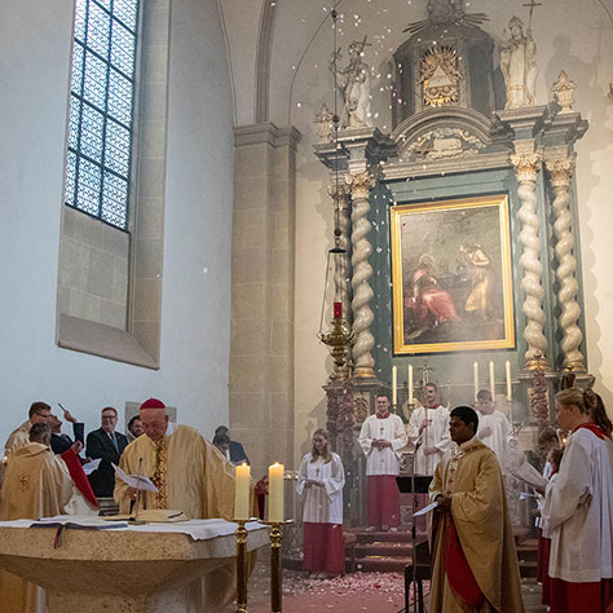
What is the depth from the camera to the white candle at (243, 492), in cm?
356.1
